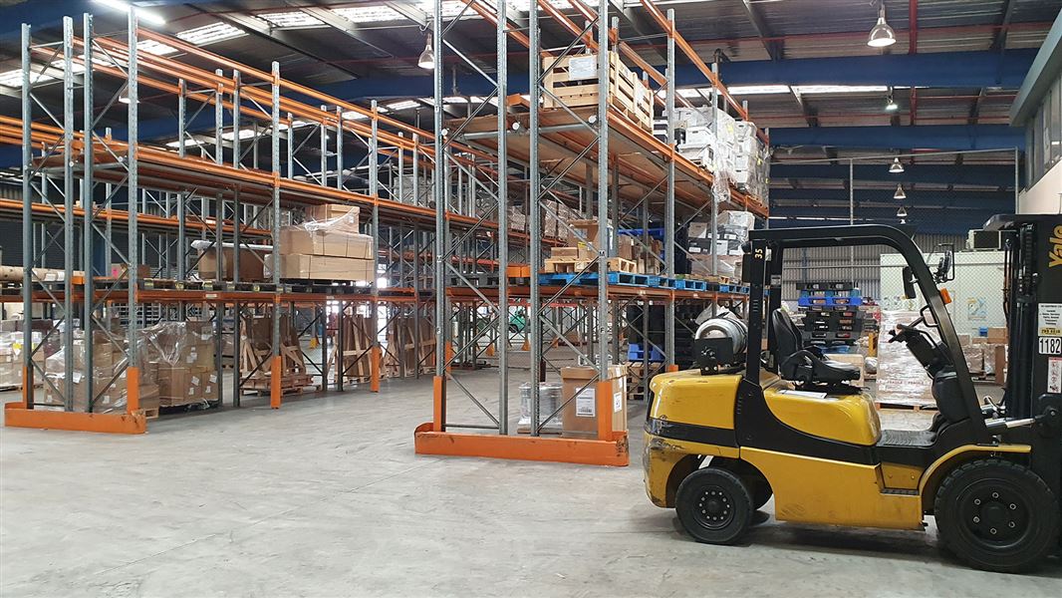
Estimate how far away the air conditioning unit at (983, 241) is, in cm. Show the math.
Edge pixels: (966, 240), (1000, 240)
Real size ~ 22.6 cm
Size in the image = 1000 - 966 = 34 px
Focal length ~ 800 px
Depth = focal length * real size / size in the image = 800 * 22.6 / 34 = 531.8 cm
